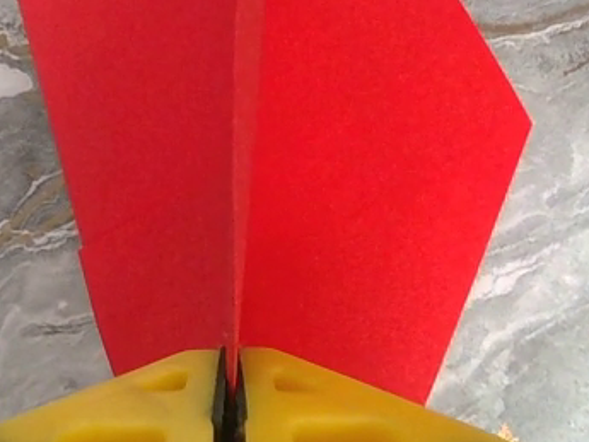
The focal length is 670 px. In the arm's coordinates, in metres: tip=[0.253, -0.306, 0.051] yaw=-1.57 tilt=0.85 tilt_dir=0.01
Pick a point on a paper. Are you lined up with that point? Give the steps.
Paper: at (349, 116)
Going straight down, the gripper lands at: (230, 393)
Gap right in the image ≈ 0.025 m
Gap up in the image ≈ 0.054 m
Image right, in the arm's axes = (cos(yaw), sin(yaw)) = (cos(-1.57), sin(-1.57)) = (0.001, -1.000)
Image up, in the arm's axes = (-sin(yaw), cos(yaw)) = (1.000, 0.001)
Move = gap right · image right + gap up · image up = 0.025 · (0.001, -1.000) + 0.054 · (1.000, 0.001) = (0.054, -0.025) m
Target = tip + move = (0.253, -0.306) + (0.054, -0.025) = (0.307, -0.331) m
Length of the move = √(0.054² + (-0.025)²) = 0.060 m
Lined up (within 0.02 m)? 0.060 ≥ 0.02, so no
